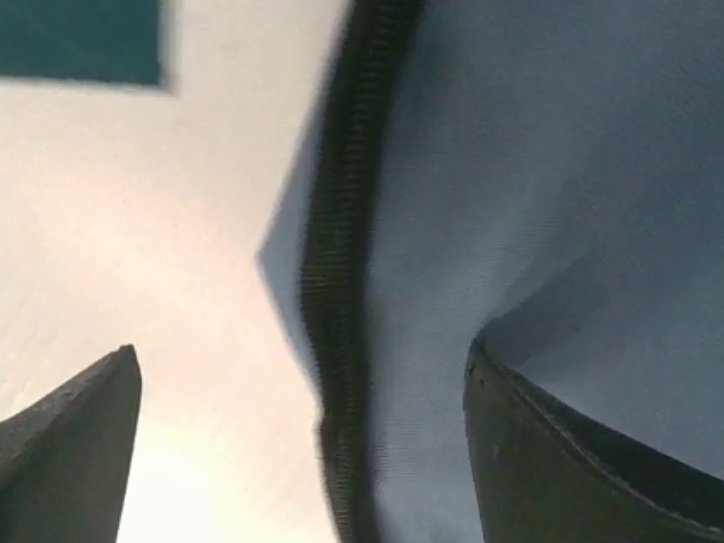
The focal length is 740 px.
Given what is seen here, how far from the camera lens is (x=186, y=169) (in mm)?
247

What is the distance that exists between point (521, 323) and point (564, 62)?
0.205 feet

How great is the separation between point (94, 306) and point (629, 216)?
0.19 meters

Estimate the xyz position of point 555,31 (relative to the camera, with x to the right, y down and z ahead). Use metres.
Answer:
(0.043, -0.054, 0.169)

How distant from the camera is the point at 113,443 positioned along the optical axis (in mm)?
126

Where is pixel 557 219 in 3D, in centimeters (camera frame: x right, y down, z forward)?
(4.6, -1.2, 17.7)

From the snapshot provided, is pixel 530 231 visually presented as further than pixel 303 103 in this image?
No

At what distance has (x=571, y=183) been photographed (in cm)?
17.4

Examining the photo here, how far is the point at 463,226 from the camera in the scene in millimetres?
182

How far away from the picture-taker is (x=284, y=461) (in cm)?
27.0

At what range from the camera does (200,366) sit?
26.6cm

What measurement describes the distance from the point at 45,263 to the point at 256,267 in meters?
0.08

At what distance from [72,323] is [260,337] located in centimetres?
7.5

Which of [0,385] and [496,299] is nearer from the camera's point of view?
[496,299]

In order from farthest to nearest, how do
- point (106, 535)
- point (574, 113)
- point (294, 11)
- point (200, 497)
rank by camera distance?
point (200, 497) > point (294, 11) > point (574, 113) > point (106, 535)

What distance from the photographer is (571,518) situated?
0.09m

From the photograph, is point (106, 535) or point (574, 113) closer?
point (106, 535)

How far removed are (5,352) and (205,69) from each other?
0.14m

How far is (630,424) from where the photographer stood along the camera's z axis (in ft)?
0.62

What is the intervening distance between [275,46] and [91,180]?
0.08 meters

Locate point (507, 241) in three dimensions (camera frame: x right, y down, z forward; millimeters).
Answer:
(35, -7, 181)

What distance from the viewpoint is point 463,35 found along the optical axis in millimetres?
173

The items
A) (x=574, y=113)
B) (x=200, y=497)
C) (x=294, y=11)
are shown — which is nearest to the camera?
(x=574, y=113)
